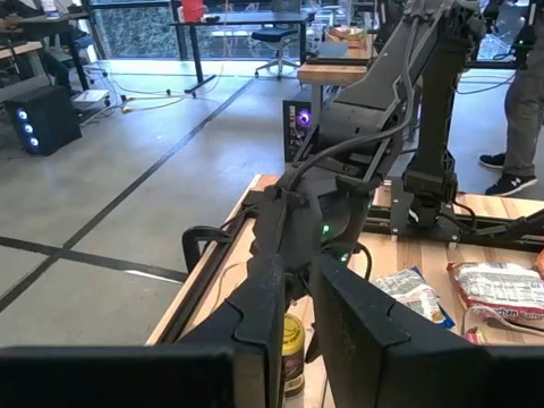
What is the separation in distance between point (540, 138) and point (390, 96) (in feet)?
10.793

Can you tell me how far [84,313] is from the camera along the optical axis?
1.714 metres

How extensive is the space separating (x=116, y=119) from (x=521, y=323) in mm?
4106

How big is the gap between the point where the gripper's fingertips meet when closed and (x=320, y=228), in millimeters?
182

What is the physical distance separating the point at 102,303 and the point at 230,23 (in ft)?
11.442

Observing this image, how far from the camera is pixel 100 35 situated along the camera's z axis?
5203 millimetres

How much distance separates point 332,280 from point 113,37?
19.965 ft

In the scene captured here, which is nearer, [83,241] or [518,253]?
[518,253]

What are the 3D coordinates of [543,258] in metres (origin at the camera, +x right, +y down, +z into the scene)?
(0.457, 0.093, 0.615)

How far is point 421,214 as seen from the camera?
70.0cm

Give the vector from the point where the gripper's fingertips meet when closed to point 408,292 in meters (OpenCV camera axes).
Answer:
(0.192, 0.111, 0.431)

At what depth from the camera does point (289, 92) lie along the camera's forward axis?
4305 mm

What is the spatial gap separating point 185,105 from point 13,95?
1.627m

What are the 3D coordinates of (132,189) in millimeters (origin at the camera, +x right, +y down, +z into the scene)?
(-1024, -103, 2668)

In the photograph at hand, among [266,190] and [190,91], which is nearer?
[266,190]

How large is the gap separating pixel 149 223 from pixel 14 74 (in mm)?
2346

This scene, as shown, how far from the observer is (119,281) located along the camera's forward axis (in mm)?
1879

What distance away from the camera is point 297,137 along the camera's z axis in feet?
8.815

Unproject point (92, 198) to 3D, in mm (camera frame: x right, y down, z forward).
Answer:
(-1281, -36, 2593)

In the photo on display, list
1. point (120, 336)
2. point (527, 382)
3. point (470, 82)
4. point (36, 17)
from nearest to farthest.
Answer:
point (527, 382)
point (120, 336)
point (36, 17)
point (470, 82)

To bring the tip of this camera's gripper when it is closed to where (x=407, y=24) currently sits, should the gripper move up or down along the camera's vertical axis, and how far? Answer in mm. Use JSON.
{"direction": "up", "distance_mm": 218}

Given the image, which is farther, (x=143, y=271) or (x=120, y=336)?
(x=143, y=271)

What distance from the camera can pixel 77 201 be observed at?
2.573 m

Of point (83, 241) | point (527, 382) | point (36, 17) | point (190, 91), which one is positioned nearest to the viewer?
point (527, 382)

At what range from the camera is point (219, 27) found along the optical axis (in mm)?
4654

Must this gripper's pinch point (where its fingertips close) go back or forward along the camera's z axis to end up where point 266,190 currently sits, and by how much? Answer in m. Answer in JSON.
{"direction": "forward", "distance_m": 0.201}

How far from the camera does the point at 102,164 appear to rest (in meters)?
3.040
